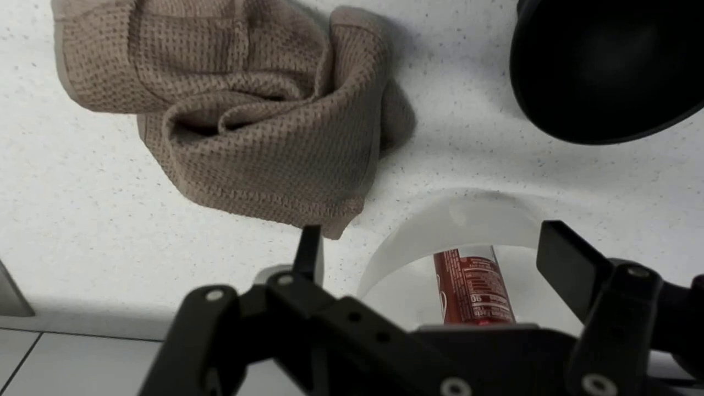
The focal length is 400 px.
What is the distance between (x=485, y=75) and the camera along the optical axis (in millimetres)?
280

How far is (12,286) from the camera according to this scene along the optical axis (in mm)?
456

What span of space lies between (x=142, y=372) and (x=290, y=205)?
0.367m

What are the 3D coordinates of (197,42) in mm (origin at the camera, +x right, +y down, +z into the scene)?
(-98, -93, 248)

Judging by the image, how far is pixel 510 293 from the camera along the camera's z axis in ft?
1.385

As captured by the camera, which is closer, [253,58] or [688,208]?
[253,58]

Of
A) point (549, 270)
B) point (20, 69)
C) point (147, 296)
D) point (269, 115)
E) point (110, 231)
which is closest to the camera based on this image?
point (549, 270)

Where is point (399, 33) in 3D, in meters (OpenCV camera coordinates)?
(0.028, -0.105, 0.263)

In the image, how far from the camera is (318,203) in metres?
0.298

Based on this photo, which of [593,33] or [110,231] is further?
[110,231]

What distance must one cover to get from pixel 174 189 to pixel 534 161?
309 millimetres

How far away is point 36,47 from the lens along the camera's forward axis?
277 millimetres

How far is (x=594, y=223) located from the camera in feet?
1.216

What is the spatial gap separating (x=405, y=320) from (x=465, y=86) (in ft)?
0.866

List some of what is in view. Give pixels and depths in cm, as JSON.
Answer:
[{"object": "can", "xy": [474, 289], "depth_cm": 32.5}, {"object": "bowl", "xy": [467, 220], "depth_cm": 30.2}]

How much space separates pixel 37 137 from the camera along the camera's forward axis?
0.326 metres

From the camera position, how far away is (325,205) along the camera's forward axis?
0.300m

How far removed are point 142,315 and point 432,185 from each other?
1.279ft
